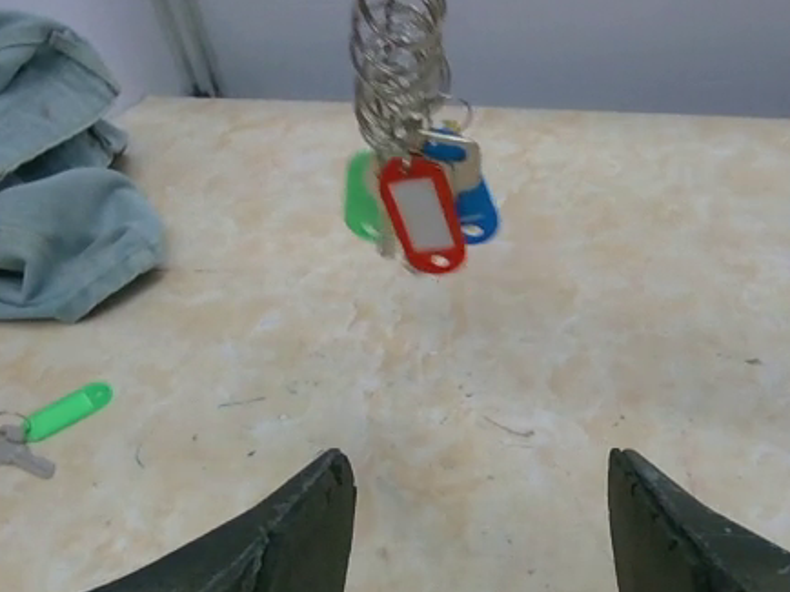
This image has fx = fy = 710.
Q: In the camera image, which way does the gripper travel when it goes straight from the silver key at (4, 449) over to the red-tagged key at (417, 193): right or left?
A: Right
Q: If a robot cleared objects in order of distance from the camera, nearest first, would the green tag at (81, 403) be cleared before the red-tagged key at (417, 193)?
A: No
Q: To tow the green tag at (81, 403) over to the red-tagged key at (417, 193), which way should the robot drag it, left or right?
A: Right
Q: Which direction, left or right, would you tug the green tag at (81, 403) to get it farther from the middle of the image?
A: Left
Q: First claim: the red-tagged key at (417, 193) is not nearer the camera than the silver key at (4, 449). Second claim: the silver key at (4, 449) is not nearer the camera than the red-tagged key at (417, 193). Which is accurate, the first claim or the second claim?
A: The second claim
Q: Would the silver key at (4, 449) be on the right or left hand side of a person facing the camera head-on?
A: Right
